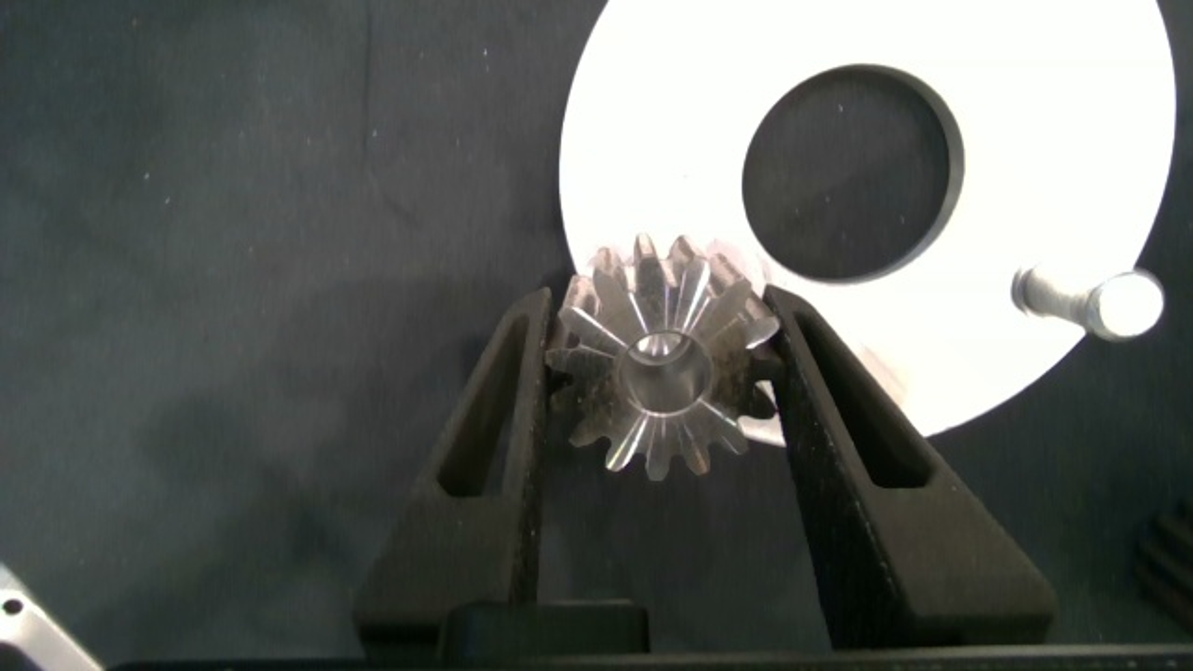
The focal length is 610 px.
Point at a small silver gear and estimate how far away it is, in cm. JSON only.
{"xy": [664, 319], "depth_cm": 10.4}
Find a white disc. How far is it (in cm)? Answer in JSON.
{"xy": [1041, 73], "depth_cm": 13.2}
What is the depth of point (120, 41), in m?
0.157
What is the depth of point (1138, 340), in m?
0.151
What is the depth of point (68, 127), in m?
0.164
